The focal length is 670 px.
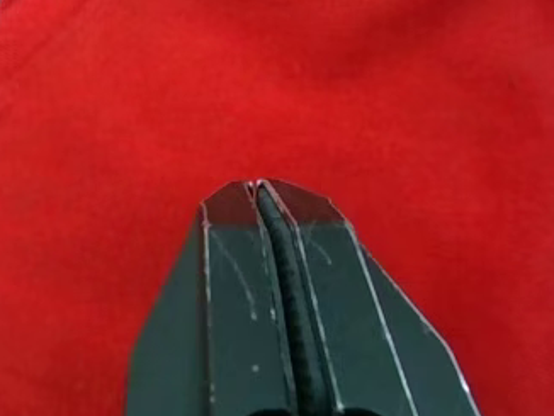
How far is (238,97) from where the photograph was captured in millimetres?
120

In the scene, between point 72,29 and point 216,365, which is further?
point 72,29

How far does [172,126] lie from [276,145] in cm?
1.9

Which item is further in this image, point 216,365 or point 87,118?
point 87,118

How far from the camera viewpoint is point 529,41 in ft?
0.417

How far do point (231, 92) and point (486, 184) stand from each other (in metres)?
0.046

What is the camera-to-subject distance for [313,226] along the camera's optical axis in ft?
0.253

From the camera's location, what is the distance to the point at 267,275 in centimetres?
7.0

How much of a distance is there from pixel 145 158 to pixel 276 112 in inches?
0.97

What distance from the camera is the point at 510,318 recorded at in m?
0.095

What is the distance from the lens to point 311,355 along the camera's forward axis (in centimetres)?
6.4

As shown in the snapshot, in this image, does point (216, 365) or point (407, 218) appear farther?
point (407, 218)

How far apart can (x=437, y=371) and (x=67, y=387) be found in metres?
0.049

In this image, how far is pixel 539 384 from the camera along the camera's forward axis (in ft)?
0.296

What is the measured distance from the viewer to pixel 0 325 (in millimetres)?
92

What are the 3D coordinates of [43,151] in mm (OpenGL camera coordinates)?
(-41, 10, -111)

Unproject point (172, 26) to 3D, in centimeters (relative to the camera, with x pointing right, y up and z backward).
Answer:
(-2.1, 3.7, -13.0)

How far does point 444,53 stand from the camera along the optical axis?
126mm

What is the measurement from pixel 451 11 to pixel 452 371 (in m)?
0.086

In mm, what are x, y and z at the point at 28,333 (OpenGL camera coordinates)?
(-35, -18, -92)
